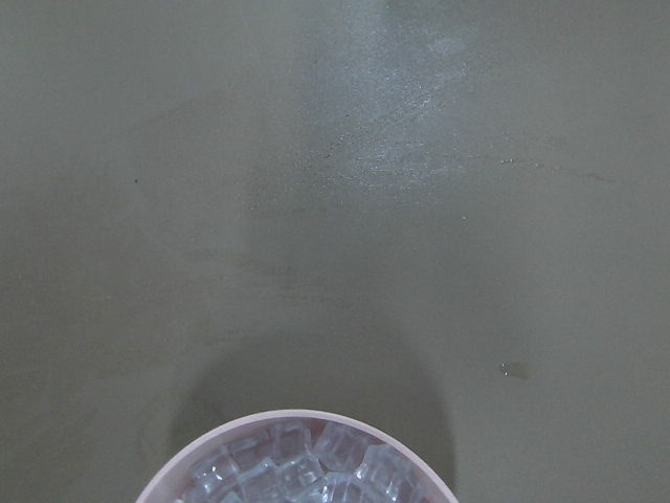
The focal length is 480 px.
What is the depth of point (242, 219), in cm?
37.7
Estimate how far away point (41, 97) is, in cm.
40.8
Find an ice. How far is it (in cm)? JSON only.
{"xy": [340, 445], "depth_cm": 28.6}
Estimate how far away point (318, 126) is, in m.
0.385
